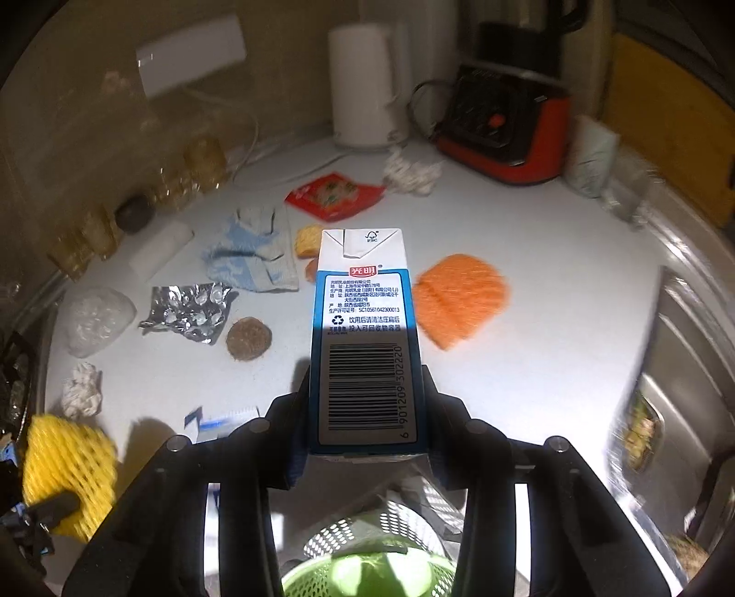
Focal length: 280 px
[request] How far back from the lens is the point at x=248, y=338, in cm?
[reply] 20.5 cm
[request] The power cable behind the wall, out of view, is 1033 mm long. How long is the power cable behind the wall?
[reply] 1033 mm
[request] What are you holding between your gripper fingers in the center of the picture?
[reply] A blue and white drink carton
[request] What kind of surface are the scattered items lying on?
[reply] They are lying on a white countertop beside a metal sink.
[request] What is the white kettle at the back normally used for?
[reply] Boiling water
